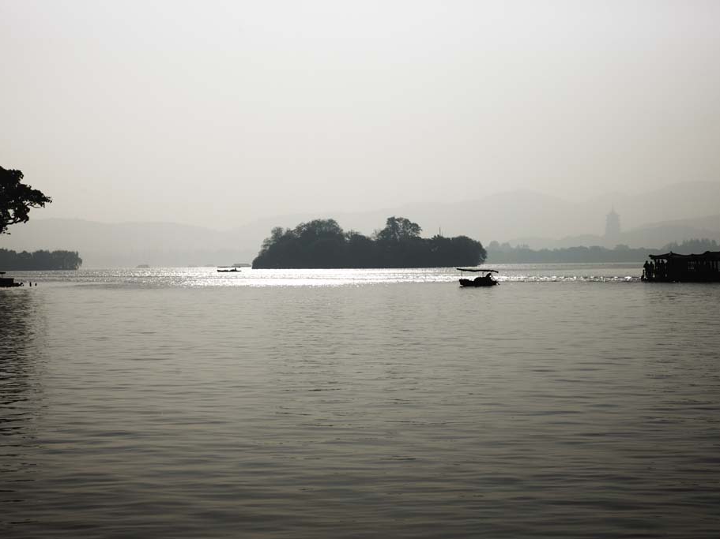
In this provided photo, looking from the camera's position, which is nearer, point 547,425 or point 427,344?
point 547,425

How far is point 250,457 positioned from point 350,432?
3.19 metres

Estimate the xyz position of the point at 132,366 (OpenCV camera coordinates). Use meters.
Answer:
(-7.91, 3.38, 32.97)

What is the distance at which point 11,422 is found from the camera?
69.6ft

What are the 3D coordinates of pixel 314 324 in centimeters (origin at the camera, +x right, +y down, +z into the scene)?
(-277, 335, 5719)

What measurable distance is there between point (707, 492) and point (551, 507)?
2.65 m

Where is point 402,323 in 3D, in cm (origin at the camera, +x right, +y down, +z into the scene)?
(262, 330, 5793)

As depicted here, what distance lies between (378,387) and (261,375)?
4928 mm

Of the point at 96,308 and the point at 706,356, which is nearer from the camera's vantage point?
the point at 706,356

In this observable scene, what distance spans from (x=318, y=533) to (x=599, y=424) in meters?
9.80

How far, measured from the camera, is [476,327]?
5332 centimetres

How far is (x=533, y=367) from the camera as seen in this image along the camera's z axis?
31.6 m

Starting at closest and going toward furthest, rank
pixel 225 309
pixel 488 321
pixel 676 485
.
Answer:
1. pixel 676 485
2. pixel 488 321
3. pixel 225 309

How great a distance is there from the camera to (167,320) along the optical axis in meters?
61.8

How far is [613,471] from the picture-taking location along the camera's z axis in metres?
15.4

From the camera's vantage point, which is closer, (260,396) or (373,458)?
(373,458)

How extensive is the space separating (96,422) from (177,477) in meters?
6.40

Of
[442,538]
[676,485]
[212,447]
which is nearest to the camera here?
[442,538]

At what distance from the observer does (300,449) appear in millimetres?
17790

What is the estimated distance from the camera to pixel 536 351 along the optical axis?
123 ft

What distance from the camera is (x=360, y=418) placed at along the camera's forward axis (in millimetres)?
21456

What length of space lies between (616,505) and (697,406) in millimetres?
10648

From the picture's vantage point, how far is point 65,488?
14.6 m
